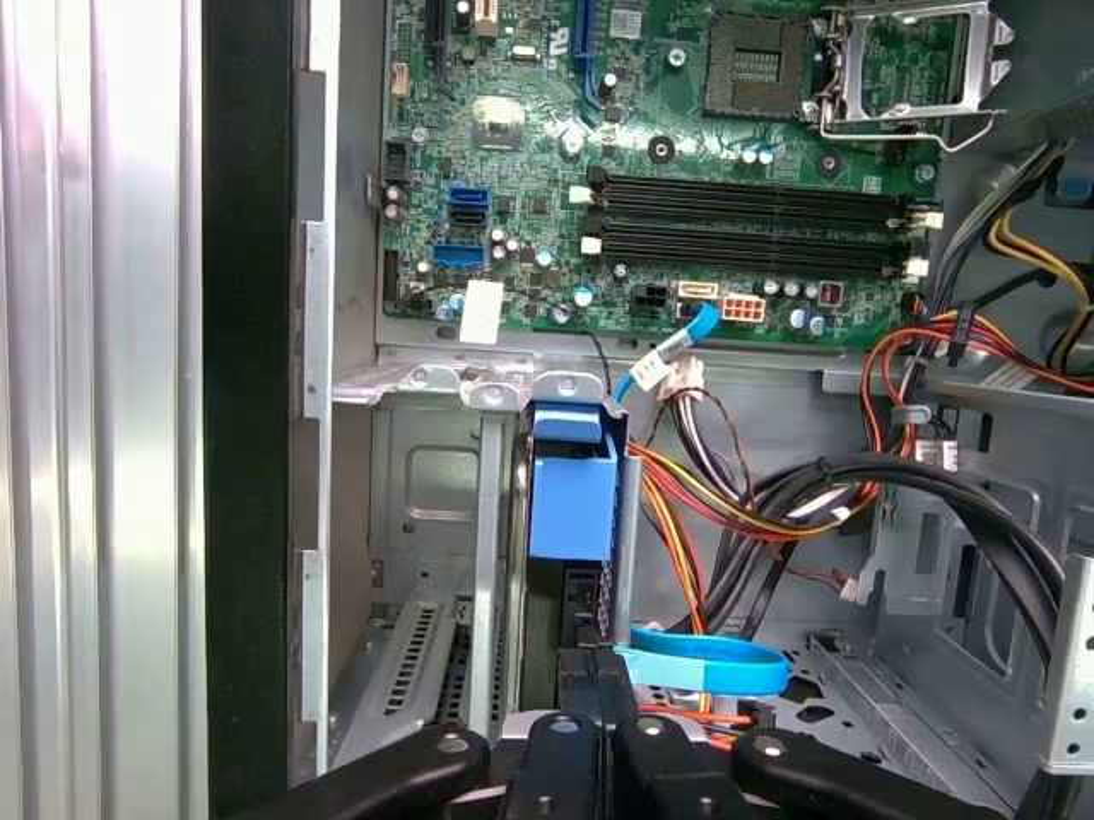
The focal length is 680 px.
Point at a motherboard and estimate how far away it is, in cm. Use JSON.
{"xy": [617, 161], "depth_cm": 29.9}
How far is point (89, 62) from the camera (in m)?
0.30
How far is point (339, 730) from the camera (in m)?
0.22
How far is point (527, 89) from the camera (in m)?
0.29
